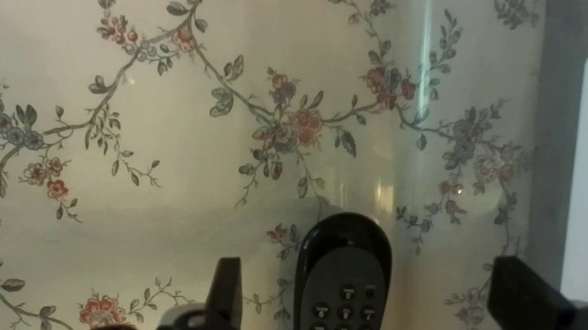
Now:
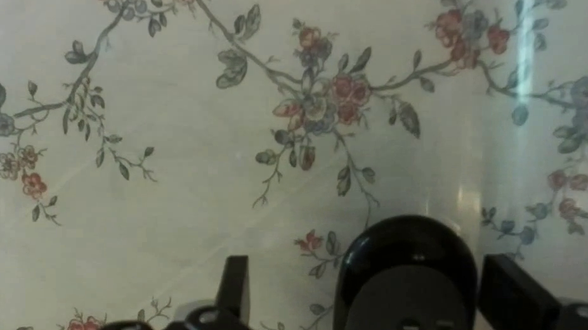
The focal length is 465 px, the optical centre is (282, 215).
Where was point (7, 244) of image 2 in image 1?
[34, 238]
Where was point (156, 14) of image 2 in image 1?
[164, 58]
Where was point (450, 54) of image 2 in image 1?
[376, 98]
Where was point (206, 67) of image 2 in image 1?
[202, 100]
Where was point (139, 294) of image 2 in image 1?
[145, 276]
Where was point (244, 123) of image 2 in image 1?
[230, 143]
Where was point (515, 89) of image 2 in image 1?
[418, 125]
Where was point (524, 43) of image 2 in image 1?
[423, 94]
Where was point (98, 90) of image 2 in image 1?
[115, 115]
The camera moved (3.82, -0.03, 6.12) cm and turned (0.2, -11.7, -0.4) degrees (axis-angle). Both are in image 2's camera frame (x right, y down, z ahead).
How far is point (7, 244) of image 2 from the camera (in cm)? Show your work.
Same point in image 1: (34, 238)
Lens distortion: small
With the camera's turn undone = (34, 238) rotated by (-0.2, 11.7, 0.4) degrees = (145, 236)
Shift in x = 145 - 7 = 138 px
Pixels from centre = 145 - 282 = -137 px
Depth = (focal length * move right - pixels from centre * move ahead) / shift = (465 * 3.82 - (-137) * 6.12) / 138 = (1776.3 - (-838.44)) / 138 = 2614.74 / 138 = 18.9 cm
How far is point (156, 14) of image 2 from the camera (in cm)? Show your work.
Same point in image 1: (164, 58)
Lens distortion: small
With the camera's turn undone = (164, 58) rotated by (-0.2, 11.7, 0.4) degrees = (263, 64)
Shift in x = 263 - 156 = 107 px
Pixels from centre = 263 - 282 = -19 px
Depth = (focal length * move right - pixels from centre * move ahead) / shift = (465 * 3.82 - (-19) * 6.12) / 107 = (1776.3 - (-116.28)) / 107 = 1892.58 / 107 = 17.7 cm
